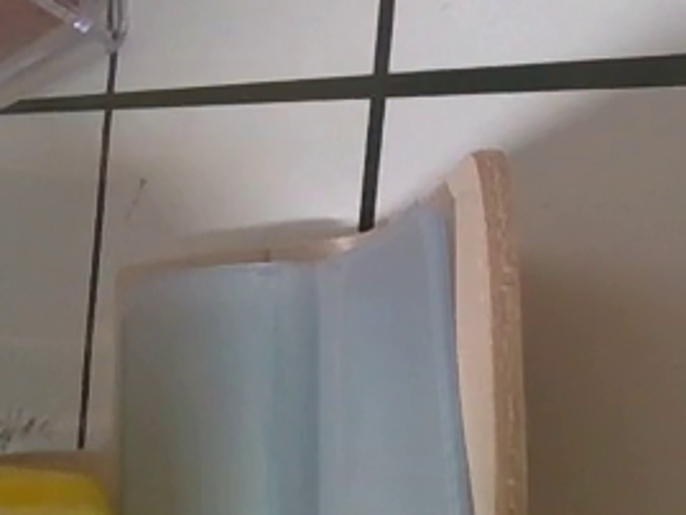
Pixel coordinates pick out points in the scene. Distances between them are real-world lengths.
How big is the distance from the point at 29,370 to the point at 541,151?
17.9cm

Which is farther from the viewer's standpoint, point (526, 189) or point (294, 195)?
point (294, 195)

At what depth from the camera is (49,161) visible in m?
0.270

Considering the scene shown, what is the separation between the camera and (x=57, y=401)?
0.259 metres

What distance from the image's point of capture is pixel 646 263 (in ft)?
0.400

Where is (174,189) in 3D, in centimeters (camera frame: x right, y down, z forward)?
(-3.4, -1.4, 21.7)

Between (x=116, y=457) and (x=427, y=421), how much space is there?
0.355 feet

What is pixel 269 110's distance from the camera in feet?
0.627

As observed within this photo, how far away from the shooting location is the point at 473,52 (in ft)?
0.489

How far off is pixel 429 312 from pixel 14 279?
170 millimetres

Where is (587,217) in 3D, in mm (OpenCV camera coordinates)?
(32, -5, 130)

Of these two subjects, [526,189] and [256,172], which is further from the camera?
[256,172]

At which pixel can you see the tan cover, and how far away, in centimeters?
[488, 368], 12.5 centimeters

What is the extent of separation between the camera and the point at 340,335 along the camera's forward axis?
171 millimetres

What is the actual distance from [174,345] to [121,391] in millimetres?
27

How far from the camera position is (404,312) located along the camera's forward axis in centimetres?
15.4

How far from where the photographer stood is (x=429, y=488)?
14.5cm
